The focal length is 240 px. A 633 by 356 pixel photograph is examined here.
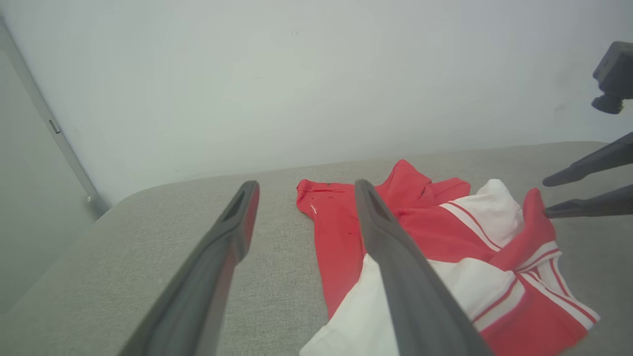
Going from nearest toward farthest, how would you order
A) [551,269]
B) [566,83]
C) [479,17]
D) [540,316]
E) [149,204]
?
[540,316]
[551,269]
[149,204]
[479,17]
[566,83]

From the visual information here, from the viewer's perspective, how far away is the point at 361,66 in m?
0.583

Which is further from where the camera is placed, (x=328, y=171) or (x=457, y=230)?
(x=328, y=171)

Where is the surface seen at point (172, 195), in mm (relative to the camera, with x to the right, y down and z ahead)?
(-260, 46, 438)

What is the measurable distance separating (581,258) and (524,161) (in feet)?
0.779

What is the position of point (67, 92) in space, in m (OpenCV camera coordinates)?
(-0.606, -0.191, 0.559)

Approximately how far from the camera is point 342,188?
371 mm

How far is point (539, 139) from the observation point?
707 mm

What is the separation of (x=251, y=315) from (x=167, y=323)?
7.77 inches

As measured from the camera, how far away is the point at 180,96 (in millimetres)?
587

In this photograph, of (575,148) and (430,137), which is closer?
(575,148)

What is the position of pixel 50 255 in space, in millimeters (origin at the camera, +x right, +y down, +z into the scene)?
(-636, 205, 544)

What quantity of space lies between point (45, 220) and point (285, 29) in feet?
2.380

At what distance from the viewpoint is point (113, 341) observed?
0.686 feet

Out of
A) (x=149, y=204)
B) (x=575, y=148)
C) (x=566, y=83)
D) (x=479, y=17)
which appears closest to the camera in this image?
(x=149, y=204)

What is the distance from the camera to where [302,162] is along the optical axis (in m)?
0.689

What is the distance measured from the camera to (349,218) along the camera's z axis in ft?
1.017

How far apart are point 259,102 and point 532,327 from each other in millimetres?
603

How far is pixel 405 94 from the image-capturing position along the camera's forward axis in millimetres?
620

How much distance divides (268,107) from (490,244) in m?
0.533

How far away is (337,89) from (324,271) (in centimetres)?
47.0

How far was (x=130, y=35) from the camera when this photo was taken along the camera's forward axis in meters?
0.519

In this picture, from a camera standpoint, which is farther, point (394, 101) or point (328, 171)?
point (394, 101)
